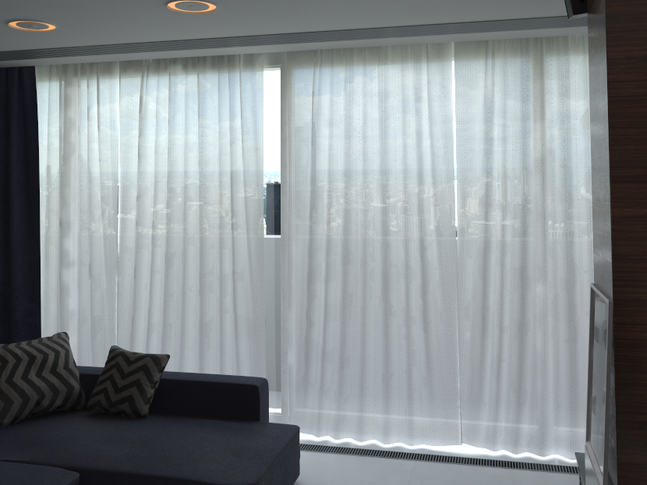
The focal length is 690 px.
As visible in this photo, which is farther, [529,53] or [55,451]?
[529,53]

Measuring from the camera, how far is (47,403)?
13.5 feet

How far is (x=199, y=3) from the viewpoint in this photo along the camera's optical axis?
129 inches

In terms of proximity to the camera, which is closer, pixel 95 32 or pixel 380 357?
pixel 95 32

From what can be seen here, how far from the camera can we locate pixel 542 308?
14.0 ft

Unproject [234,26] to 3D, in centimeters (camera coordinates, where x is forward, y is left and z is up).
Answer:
(380, 51, 122)

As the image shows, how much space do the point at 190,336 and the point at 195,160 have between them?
4.05 feet

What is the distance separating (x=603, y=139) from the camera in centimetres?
266

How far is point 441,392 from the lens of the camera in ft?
14.7

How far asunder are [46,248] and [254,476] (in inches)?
105

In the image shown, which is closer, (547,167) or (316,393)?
(547,167)

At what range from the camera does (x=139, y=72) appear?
4.89m

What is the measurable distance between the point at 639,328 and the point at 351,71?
253 centimetres

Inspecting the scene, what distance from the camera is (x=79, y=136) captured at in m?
5.00

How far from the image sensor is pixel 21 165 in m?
5.10

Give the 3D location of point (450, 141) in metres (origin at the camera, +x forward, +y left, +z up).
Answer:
(4.32, -0.81, 0.64)

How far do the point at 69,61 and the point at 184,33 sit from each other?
1281 millimetres

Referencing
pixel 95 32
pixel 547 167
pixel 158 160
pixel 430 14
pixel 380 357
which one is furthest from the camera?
pixel 158 160

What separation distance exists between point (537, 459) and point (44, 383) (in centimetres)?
295

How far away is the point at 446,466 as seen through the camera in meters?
4.22

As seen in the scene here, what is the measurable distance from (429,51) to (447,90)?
0.90 feet

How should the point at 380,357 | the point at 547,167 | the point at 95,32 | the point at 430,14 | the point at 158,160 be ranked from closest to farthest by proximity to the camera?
the point at 430,14 → the point at 95,32 → the point at 547,167 → the point at 380,357 → the point at 158,160

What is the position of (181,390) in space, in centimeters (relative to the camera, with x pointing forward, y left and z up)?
(424, 85, -87)
